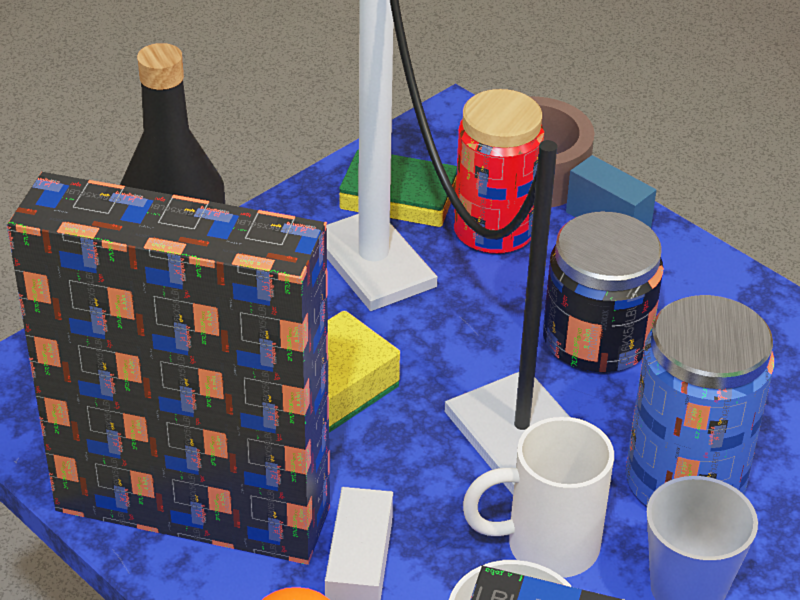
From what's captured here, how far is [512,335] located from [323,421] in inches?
10.59

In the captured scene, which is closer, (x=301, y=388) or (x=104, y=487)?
(x=301, y=388)

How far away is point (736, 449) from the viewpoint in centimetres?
123.3

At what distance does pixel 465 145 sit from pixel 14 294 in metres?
1.12

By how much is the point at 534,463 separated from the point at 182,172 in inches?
12.66

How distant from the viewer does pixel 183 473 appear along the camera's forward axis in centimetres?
121.3

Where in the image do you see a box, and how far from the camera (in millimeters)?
[178,362], 1140 millimeters

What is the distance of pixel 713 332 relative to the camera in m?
1.21

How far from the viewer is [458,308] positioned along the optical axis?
1450 millimetres

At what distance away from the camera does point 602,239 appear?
1360mm

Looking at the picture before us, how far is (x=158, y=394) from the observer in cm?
116.6

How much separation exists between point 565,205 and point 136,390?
52.1 centimetres

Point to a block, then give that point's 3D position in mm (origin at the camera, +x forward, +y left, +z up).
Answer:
(608, 192), at (1494, -177, 91)

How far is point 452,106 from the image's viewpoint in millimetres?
1660

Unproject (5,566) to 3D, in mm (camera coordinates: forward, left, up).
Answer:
(2043, 459, -310)

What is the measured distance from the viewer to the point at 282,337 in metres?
1.10

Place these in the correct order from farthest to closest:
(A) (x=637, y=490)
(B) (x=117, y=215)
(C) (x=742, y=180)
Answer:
(C) (x=742, y=180)
(A) (x=637, y=490)
(B) (x=117, y=215)

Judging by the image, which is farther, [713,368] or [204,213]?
[713,368]

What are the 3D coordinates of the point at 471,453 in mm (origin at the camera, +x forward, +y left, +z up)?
(1329, -54, -116)
